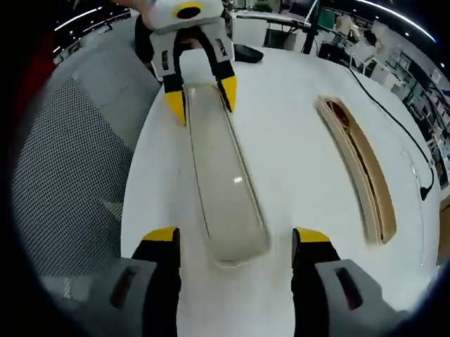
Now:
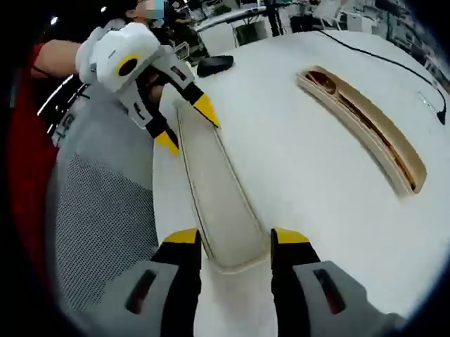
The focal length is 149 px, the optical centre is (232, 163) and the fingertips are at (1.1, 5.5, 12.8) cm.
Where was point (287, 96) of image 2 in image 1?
[302, 113]
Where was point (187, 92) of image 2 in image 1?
[219, 67]
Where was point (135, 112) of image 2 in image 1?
[160, 59]
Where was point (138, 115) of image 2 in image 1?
[162, 64]
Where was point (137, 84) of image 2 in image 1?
[176, 36]
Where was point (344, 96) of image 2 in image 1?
[352, 137]
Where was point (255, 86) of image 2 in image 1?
[276, 90]
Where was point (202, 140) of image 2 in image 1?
[211, 118]
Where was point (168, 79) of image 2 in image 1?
[206, 48]
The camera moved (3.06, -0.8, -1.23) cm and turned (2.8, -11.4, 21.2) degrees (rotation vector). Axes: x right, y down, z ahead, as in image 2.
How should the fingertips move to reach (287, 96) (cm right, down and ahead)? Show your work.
In image 1: (302, 113)
Lens distortion: large, but it has little effect on this depth
Corrected for the turn = (302, 113) rotated by (-2.8, 11.4, -21.2) degrees = (315, 87)
Disparity in x = 315 - 287 = 28 px
Pixels from centre = 315 - 232 = 83 px
Depth = (focal length × move right - pixels from centre × move ahead) / disparity = (149 × 3.06 - 83 × (-1.23)) / 28 = (455.94 - (-102.09)) / 28 = 558.03 / 28 = 19.9 cm
Right of the camera ≈ 8.3 cm
Down from the camera ≈ -10.3 cm
Offset = (right, down, depth) - fingertips = (8.3, -10.3, 19.9) - (1.1, 5.5, 12.8) = (7.2, -15.8, 7.1) cm
Between the fingers? no
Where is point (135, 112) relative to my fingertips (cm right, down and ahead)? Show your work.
In image 1: (160, 59)
Lens distortion: too large to triangulate
Depth by eye ≈ 15.5 cm
Right of the camera ≈ -12.6 cm
Down from the camera ≈ -6.7 cm
Offset = (right, down, depth) - fingertips = (-12.6, -6.7, 15.5) - (1.1, 5.5, 12.8) = (-13.7, -12.2, 2.7) cm
Between the fingers? no
